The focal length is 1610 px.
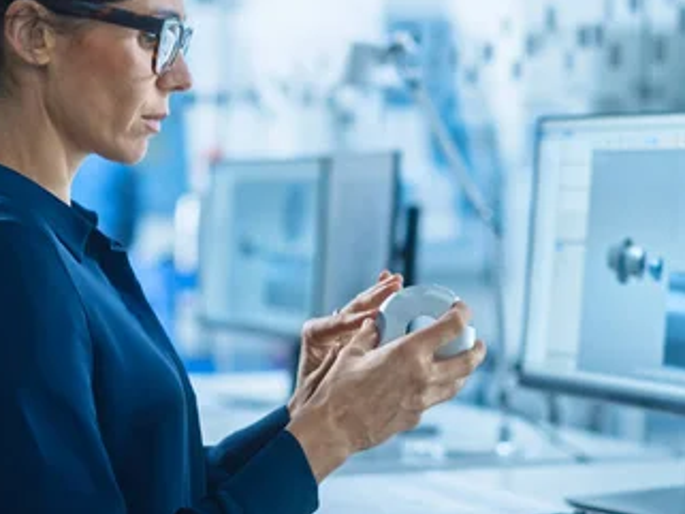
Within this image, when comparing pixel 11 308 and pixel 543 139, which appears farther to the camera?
pixel 543 139

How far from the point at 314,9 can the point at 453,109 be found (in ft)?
3.54

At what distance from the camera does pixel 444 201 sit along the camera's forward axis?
415 centimetres

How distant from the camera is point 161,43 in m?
1.46

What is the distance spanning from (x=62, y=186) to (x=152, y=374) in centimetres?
21

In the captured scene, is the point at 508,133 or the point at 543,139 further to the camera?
the point at 508,133

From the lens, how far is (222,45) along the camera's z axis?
491cm

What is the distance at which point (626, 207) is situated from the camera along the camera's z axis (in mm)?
2024

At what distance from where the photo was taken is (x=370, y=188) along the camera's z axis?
283 cm

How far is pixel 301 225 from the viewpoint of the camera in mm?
2982

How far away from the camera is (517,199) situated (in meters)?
3.55

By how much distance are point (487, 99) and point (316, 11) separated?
1.18m

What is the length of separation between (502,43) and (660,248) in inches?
64.9

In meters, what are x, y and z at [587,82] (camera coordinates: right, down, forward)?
(0.49, -0.35, 3.21)

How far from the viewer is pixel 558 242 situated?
2.15 metres

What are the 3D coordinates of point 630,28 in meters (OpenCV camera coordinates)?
(0.56, -0.44, 3.09)

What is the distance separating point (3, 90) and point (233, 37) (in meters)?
3.51

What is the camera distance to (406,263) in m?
2.80

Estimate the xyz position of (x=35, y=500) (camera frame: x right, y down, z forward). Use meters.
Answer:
(-0.24, 0.19, 1.25)

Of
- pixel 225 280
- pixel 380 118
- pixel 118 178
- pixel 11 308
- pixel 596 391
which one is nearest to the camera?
pixel 11 308

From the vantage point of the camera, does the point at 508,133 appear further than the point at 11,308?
Yes

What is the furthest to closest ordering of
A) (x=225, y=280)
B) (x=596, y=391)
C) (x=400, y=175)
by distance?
(x=225, y=280) > (x=400, y=175) > (x=596, y=391)

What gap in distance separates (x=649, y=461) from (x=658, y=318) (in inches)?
20.1
